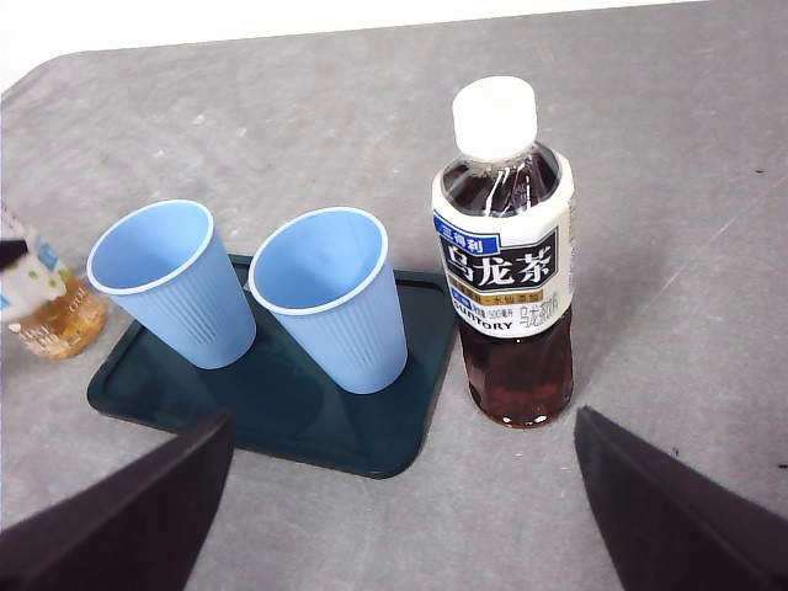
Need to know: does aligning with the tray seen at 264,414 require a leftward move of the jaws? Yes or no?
yes

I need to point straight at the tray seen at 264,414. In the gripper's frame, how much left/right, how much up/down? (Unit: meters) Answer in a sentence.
In the gripper's frame, pointing the fingers straight at the tray seen at 264,414 calls for a shift of 0.097 meters to the left and 0.145 meters down.

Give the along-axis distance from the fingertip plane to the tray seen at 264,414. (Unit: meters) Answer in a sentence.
For the fingertips to be even with the tray seen at 264,414, the arm must advance 0.224 meters.

